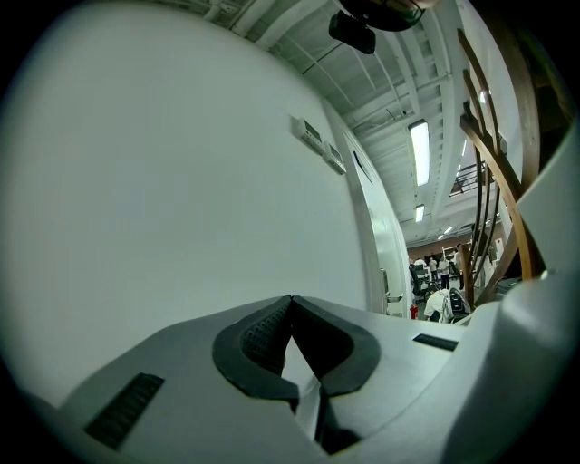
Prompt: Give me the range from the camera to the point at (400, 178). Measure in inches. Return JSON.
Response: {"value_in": 80.7}

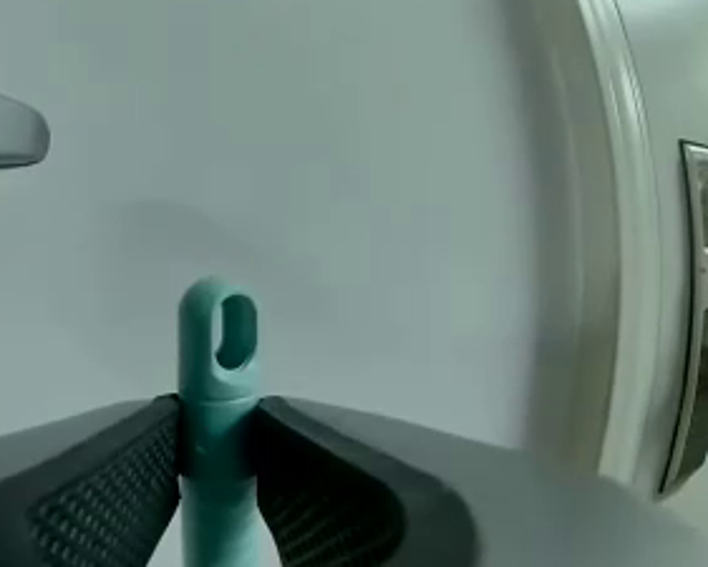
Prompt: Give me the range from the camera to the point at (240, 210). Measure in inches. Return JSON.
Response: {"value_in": 7.9}

